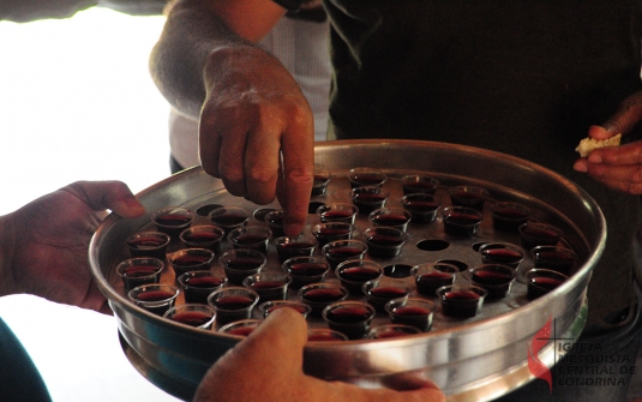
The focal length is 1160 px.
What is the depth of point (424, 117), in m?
1.02
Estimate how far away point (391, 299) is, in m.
0.81
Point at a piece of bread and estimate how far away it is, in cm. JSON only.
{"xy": [597, 144], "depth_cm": 93.5}
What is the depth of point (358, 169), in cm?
100.5
